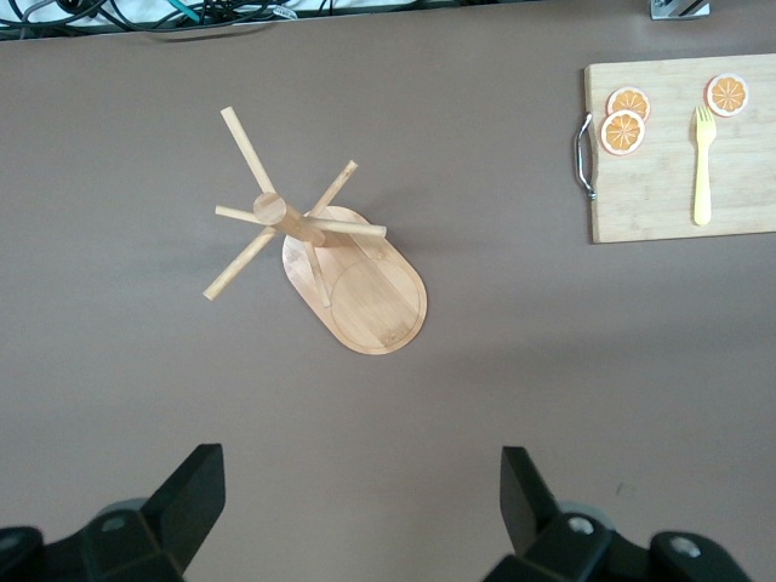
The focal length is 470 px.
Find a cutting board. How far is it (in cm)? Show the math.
Location: (645, 187)
Edge pixels: (679, 60), (688, 236)
Apparent size = √((688 - 679)² + (236 - 60)²) = 176 px
Physical size ≈ 23.8 cm
Distance from the camera = focal length · physical size / apparent size = 470 · 23.8 / 176 = 63.6 cm
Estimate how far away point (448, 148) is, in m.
0.634
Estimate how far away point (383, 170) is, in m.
0.631
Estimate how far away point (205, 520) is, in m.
0.136
